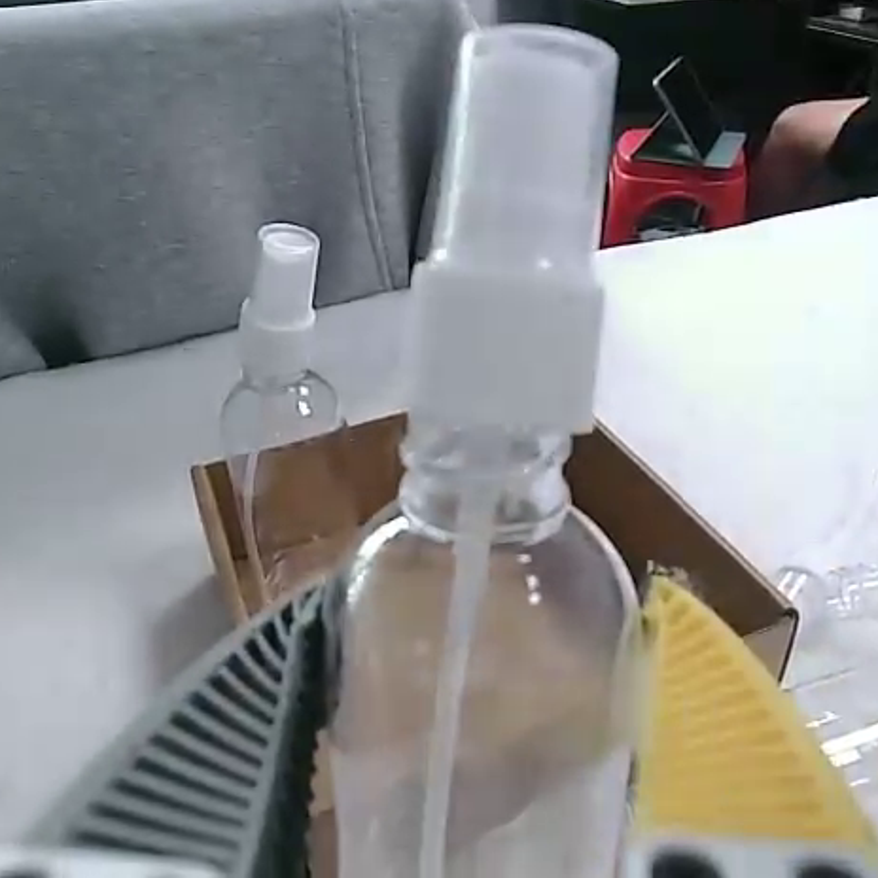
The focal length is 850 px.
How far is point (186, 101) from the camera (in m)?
0.40
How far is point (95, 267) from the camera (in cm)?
44.4
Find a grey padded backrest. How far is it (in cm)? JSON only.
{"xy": [59, 173], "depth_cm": 40.4}
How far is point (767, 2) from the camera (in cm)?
182.3
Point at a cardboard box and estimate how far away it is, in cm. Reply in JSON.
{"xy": [619, 491], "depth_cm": 32.9}
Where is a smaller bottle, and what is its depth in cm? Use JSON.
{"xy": [282, 422], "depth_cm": 27.9}
